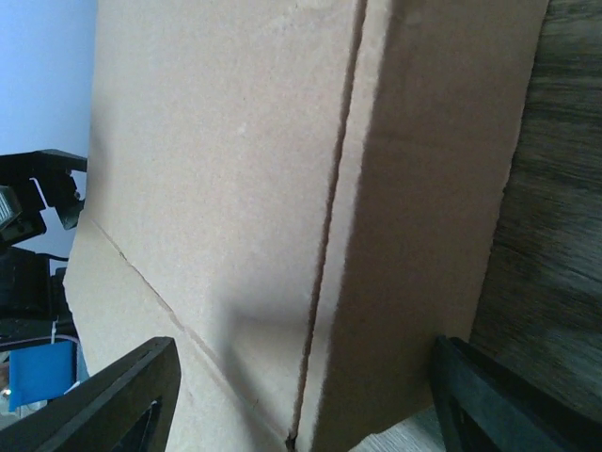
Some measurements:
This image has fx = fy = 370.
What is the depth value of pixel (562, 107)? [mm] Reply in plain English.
Relative to the camera, pixel (562, 107) sits at a depth of 90 millimeters.

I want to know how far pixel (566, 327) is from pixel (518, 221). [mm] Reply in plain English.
As the crow flies, pixel (566, 327) to pixel (518, 221) is 28 millimeters.

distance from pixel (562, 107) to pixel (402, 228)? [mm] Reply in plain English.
From pixel (562, 107) to pixel (402, 228) it is 57 millimeters.

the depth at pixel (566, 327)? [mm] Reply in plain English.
In this image, the depth of pixel (566, 327) is roughly 90 millimeters.

